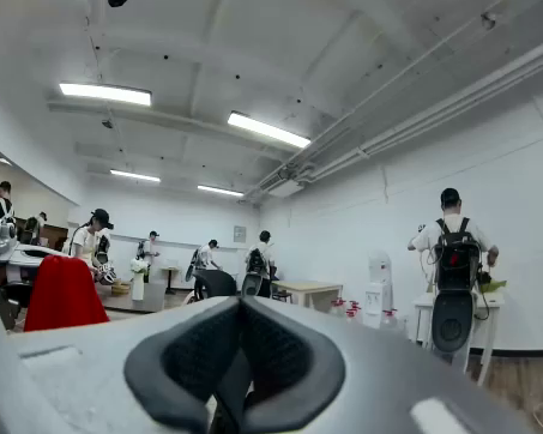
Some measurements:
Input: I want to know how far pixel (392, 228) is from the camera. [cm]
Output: 265.6 cm
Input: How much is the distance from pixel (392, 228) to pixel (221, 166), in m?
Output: 4.150 m
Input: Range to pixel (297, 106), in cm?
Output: 293.1 cm
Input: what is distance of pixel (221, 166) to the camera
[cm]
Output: 465.8 cm
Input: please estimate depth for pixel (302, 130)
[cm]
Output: 355.2 cm
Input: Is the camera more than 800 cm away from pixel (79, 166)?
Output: No
